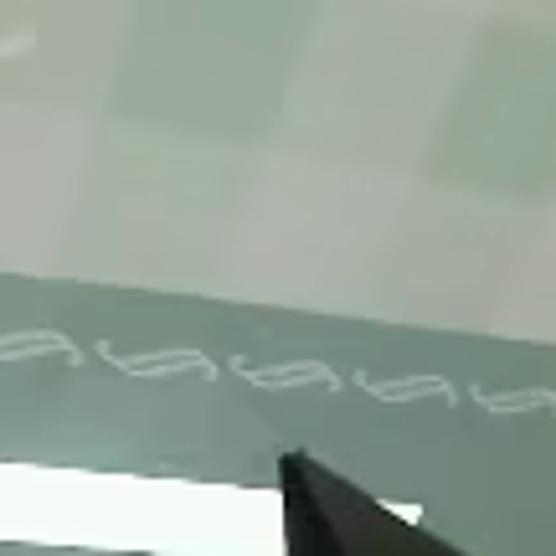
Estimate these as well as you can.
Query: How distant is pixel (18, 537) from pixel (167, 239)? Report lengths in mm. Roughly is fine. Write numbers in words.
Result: ninety-three millimetres
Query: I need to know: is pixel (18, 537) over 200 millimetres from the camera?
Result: yes
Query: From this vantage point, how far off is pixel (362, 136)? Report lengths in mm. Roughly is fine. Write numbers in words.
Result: two hundred ninety-seven millimetres
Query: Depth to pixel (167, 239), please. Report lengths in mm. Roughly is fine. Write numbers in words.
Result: two hundred ninety-two millimetres
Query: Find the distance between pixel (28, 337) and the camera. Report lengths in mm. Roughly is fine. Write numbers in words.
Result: two hundred eighty-nine millimetres
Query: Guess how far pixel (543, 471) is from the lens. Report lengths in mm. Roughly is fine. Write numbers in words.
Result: three hundred fifty-nine millimetres
